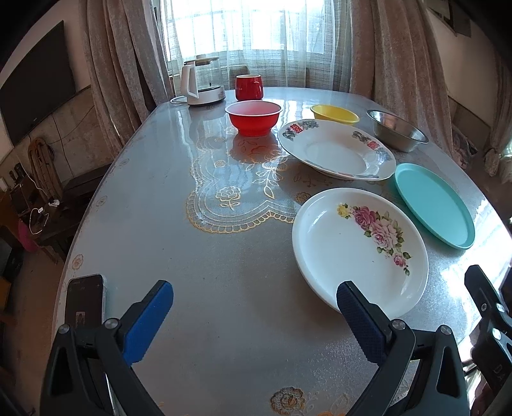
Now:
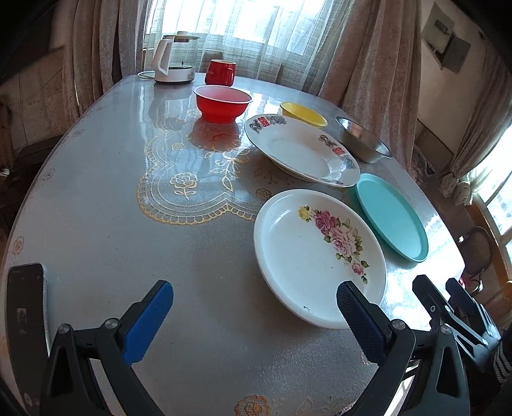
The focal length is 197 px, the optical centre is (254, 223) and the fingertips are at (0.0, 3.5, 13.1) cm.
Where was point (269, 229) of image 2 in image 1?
[308, 230]
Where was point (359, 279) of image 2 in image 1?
[401, 271]
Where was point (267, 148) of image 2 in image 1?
[302, 154]
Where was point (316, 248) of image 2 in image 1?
[357, 244]
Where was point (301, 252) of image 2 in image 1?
[341, 249]
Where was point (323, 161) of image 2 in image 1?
[359, 157]
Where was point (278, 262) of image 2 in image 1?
[318, 260]
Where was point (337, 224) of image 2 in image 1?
[377, 218]
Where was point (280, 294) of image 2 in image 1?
[319, 290]
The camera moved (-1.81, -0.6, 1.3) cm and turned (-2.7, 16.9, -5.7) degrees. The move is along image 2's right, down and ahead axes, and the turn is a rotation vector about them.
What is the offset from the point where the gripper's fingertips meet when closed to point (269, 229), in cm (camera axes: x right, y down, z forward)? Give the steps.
In image 1: (308, 230)
Lens distortion: too large to triangulate
Depth by eye: about 18.3 cm
Right of the camera = (x - centre x) * depth / focal length = (269 - 254) * 18.3 / 197 = 1.4 cm
Down from the camera = (y - centre y) * depth / focal length = (229 - 223) * 18.3 / 197 = 0.6 cm
From the fingertips = (right, down, depth) - fingertips = (1.4, 0.6, 18.3) - (0.0, 3.5, 13.1) = (1.4, -2.9, 5.2) cm
Would the fingertips close on that exact spot? no
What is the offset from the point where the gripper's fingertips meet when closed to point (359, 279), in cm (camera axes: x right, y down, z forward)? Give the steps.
In image 1: (401, 271)
Lens distortion: too large to triangulate
Depth by eye: about 18.5 cm
Right of the camera: about 11.3 cm
Down from the camera: about 6.1 cm
From the fingertips = (right, down, depth) - fingertips = (11.3, 6.1, 18.5) - (0.0, 3.5, 13.1) = (11.3, 2.6, 5.4) cm
Would the fingertips close on that exact spot? no
